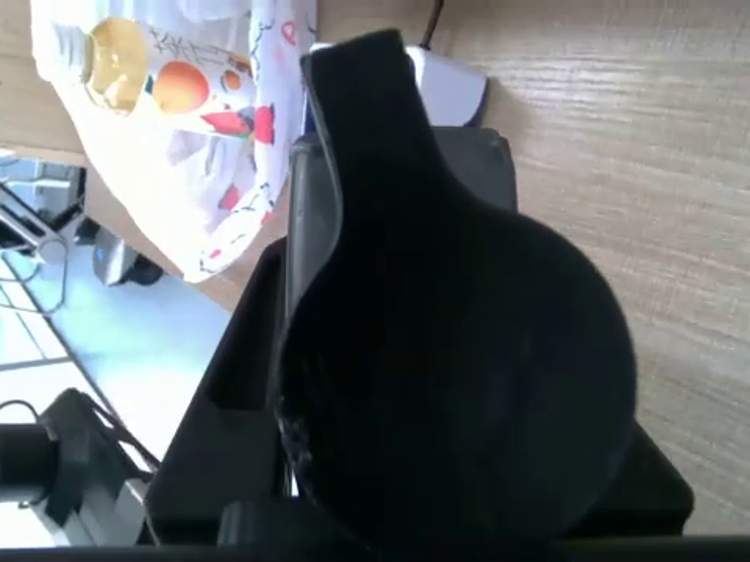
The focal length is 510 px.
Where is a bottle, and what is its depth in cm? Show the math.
Position in the image: (141, 69)
Edge pixels: (146, 109), (165, 32)
Apparent size = √((165 − 146)² + (109 − 32)²) = 79 px
Physical size ≈ 5.8 cm
Depth = focal length × physical size / apparent size = 510 × 5.8 / 79 = 37.4 cm
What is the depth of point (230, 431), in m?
0.079
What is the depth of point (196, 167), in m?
0.523
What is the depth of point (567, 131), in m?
0.269
